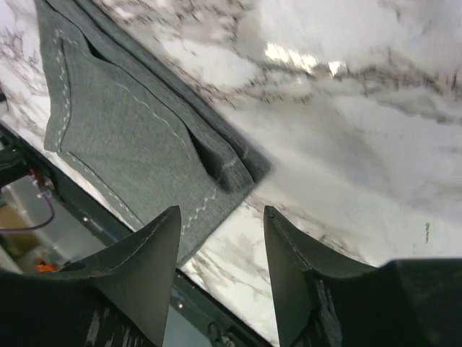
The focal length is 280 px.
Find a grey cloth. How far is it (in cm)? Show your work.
Location: (128, 126)
Opposite edges: (40, 48), (225, 216)
Size in pixels = √((225 - 40)² + (216 - 48)²) = 250 px
Real size ≈ 23.6 cm
Distance = focal length · real size / size in pixels = 280 · 23.6 / 250 = 26.4 cm
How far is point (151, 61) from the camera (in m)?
0.205
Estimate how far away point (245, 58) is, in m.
0.160
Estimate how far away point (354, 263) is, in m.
0.075
